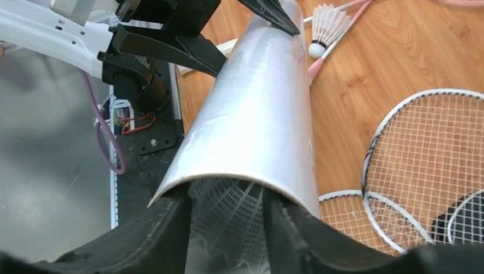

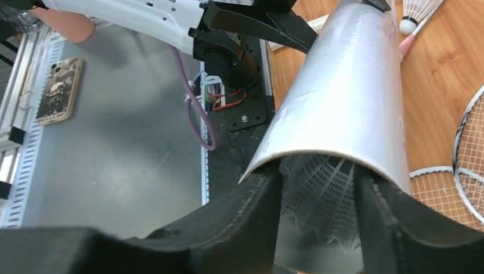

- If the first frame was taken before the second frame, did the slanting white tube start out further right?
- no
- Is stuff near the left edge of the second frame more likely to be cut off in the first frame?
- yes
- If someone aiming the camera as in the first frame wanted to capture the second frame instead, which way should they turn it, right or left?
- left
